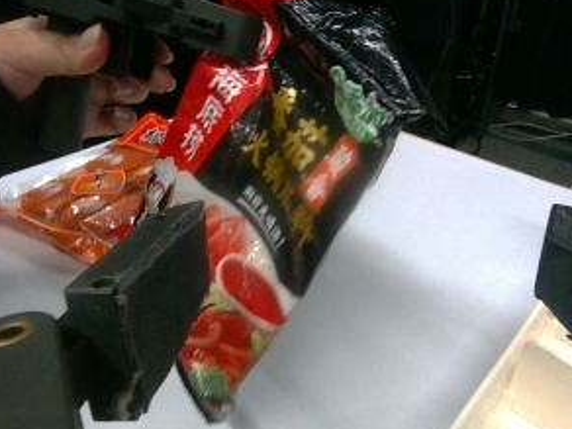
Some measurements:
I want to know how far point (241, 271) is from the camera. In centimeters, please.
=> approx. 20.6 centimeters
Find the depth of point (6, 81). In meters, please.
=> approx. 0.247 meters
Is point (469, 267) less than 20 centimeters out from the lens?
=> no
